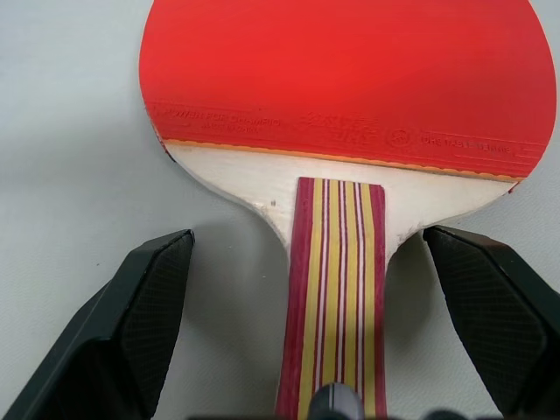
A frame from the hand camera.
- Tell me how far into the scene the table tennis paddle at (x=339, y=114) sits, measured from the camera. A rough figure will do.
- 11 centimetres from the camera.
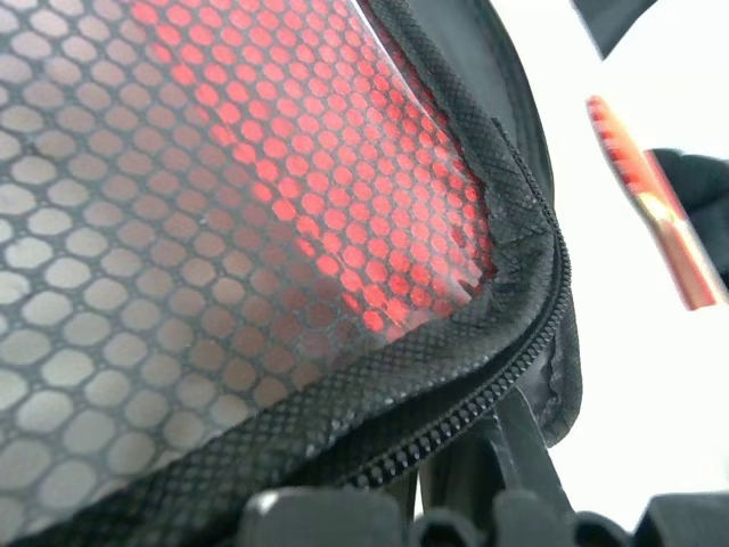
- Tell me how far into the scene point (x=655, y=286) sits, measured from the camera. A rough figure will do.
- 35 centimetres from the camera.
